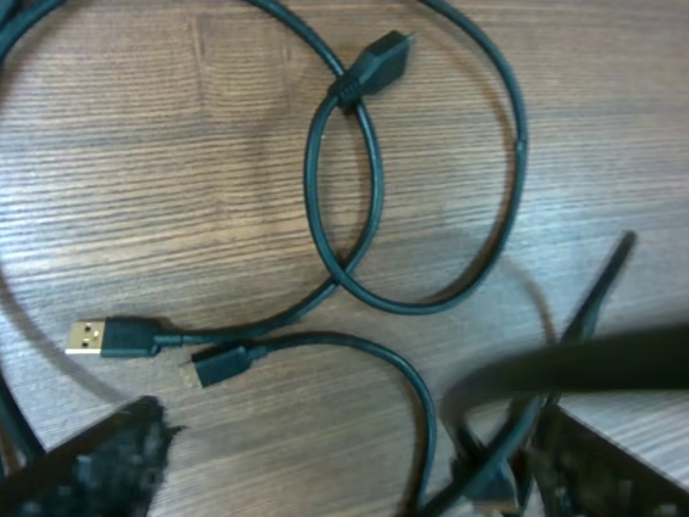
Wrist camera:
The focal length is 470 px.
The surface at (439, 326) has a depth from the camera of 22.8 centimetres.
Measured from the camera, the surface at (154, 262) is 18.7 centimetres away.
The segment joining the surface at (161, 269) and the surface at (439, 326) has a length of 13.0 centimetres.
